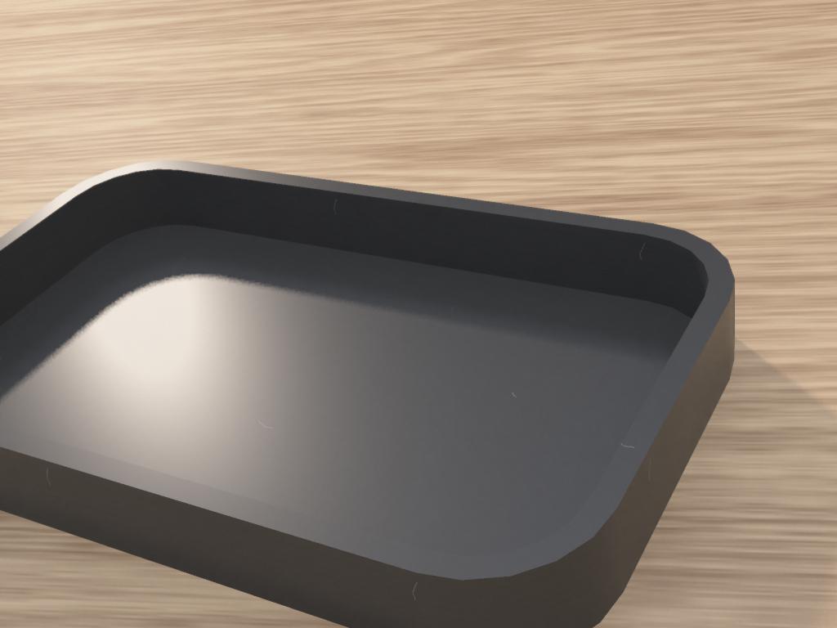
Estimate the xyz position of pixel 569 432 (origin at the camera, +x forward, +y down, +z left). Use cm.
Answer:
(30.6, 3.0, -3.8)

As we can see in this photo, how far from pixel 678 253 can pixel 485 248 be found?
6.2 cm

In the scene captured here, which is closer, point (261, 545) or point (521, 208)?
point (261, 545)

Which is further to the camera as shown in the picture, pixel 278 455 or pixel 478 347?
pixel 478 347

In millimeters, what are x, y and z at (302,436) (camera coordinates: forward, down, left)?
(320, 32, 31)

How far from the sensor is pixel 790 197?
1.281 ft

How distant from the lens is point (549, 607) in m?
0.247

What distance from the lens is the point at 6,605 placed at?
0.945 ft

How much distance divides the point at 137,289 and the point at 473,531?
0.541 ft

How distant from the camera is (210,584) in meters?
0.284

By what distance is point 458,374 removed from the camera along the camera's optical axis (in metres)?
0.333

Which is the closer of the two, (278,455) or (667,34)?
(278,455)

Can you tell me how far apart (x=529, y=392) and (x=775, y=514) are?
73mm

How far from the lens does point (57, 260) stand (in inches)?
15.98

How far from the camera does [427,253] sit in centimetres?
38.0

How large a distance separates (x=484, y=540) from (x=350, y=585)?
37 mm

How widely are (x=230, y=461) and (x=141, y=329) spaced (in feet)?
0.255

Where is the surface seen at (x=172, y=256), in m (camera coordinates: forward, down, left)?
(0.410, -0.020, 0.084)

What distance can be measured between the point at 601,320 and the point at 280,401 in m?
0.093

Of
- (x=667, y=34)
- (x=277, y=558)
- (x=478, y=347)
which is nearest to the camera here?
(x=277, y=558)

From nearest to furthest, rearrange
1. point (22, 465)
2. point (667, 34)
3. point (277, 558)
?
point (277, 558), point (22, 465), point (667, 34)

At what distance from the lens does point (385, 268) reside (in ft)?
1.260

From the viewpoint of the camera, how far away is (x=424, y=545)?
280 millimetres
